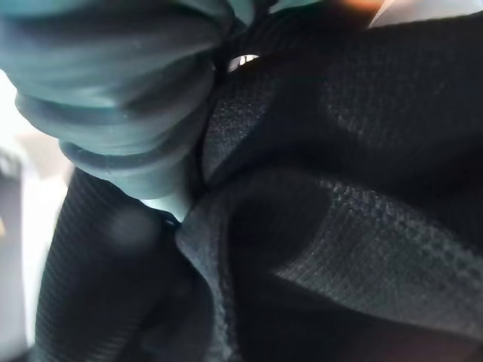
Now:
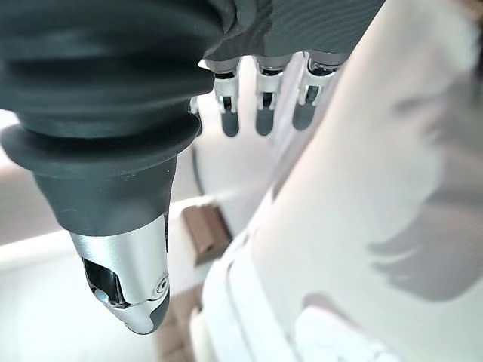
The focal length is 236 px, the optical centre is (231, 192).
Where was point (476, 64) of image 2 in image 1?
out of view
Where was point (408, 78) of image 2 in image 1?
out of view
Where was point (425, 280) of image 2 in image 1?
out of view
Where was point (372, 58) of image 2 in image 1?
out of view
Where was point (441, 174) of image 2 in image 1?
out of view
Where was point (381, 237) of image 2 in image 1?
out of view
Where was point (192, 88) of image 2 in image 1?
on the gripper
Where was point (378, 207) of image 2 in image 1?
out of view
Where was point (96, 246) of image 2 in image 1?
moved
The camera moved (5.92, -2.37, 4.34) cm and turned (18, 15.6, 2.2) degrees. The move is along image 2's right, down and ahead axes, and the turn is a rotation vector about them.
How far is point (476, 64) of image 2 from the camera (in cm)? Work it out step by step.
In image 1: out of view, so can't triangulate
Estimated depth ~ 33.8 cm
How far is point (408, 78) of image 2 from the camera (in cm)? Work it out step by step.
In image 1: out of view, so can't triangulate
Estimated depth ~ 34.9 cm
